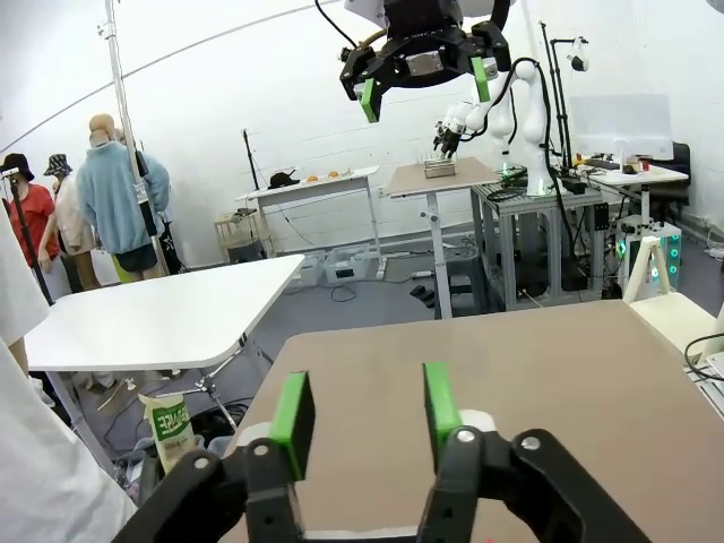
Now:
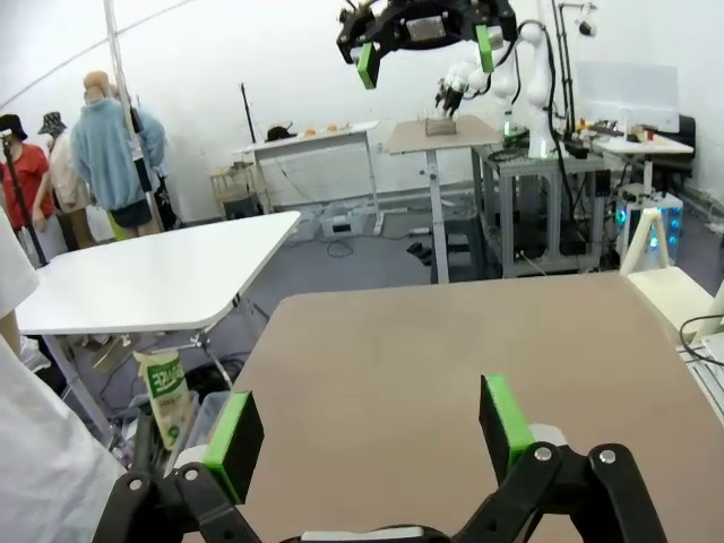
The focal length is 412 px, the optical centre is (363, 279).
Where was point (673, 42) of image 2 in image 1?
[665, 70]
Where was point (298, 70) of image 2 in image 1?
[298, 117]
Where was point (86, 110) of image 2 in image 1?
[92, 153]
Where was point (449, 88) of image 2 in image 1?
[447, 130]
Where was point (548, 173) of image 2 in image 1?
[546, 210]
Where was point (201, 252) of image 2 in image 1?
[207, 294]
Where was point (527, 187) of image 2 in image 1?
[527, 226]
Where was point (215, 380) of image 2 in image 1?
[220, 425]
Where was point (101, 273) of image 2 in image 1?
[107, 313]
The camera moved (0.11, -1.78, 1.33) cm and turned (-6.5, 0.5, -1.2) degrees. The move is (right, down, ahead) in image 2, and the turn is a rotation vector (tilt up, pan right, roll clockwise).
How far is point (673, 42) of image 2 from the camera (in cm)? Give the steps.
In image 1: (665, 70)
Lens distortion: too large to triangulate
Depth ≈ 238.1 cm
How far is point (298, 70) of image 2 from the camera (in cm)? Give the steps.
In image 1: (298, 117)
Lens distortion: too large to triangulate
Depth ≈ 344.4 cm
